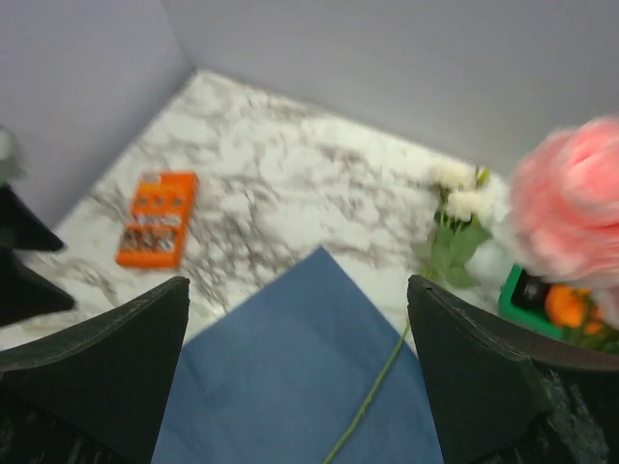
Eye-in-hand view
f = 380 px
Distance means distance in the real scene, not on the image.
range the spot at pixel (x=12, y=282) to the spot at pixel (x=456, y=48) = 56.5 centimetres
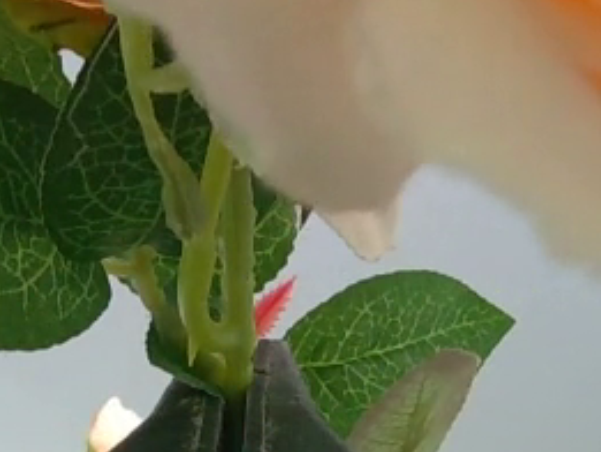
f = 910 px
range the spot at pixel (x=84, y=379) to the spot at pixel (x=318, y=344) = 56.2 centimetres
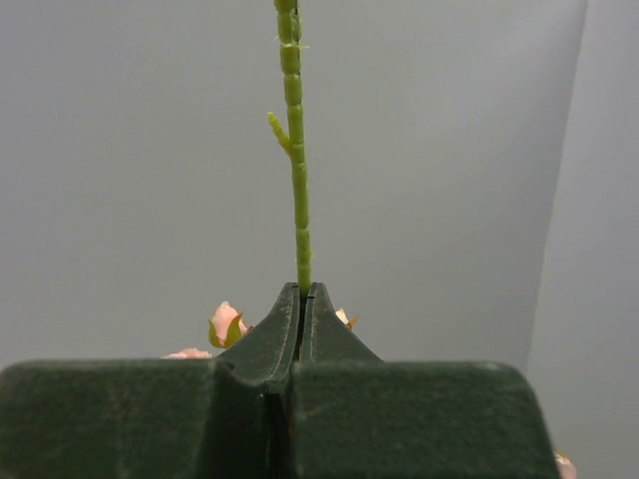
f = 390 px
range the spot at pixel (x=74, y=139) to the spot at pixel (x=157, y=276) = 20.9 centimetres
